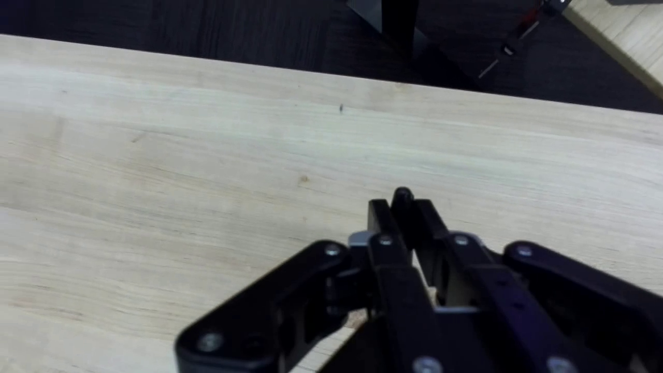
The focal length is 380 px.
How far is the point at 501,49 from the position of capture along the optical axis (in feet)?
1.641

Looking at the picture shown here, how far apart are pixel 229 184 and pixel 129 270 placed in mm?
112

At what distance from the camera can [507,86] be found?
1121 millimetres

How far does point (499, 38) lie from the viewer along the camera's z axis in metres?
1.107

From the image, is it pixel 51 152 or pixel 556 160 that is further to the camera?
pixel 51 152

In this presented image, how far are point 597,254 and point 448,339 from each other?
250 mm

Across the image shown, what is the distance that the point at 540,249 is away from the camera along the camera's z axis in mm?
120

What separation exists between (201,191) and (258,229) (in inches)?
2.27

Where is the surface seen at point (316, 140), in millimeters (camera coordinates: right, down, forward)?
(-14, -38, 302)

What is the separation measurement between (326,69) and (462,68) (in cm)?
40.6

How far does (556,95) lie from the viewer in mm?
1103

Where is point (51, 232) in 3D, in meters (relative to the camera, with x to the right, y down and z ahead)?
(-0.243, 0.038, 0.328)

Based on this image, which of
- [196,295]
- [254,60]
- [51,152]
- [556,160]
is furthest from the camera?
[254,60]

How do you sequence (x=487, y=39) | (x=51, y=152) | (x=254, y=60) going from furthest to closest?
(x=254, y=60)
(x=487, y=39)
(x=51, y=152)

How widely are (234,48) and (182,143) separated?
101.7 cm

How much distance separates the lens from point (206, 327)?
87mm

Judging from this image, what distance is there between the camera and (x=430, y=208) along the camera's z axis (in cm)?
15.6

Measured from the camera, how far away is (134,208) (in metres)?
0.319

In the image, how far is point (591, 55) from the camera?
3.598ft

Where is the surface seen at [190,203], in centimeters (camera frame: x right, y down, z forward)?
(-11.7, 1.3, 31.3)

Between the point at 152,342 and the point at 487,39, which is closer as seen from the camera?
the point at 152,342

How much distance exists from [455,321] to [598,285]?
4.5 centimetres
